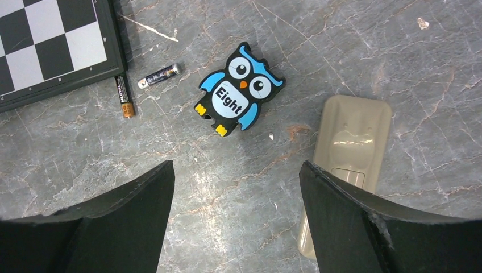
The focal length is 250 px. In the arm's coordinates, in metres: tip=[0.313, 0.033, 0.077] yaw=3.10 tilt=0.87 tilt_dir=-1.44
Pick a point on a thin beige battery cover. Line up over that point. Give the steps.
Thin beige battery cover: pixel (355, 116)
Going straight down, the gripper lands at: (253, 153)
Gap right in the image ≈ 0.082 m
Gap up in the image ≈ 0.031 m
Image right, in the arm's axes = (cos(yaw), sin(yaw)) = (cos(3.10), sin(3.10)) = (-0.999, 0.042)
Image up, in the arm's axes = (-sin(yaw), cos(yaw)) = (-0.042, -0.999)
Move = gap right × image right + gap up × image up = 0.082 × (-0.999, 0.042) + 0.031 × (-0.042, -0.999) = (-0.083, -0.028) m
Goal = tip + move = (0.313, 0.033) + (-0.083, -0.028) = (0.230, 0.005) m
Distance to move = √((-0.083)² + (-0.028)²) = 0.088 m
Lined up before moving (within 0.02 m)? 0.088 ≥ 0.02, so no
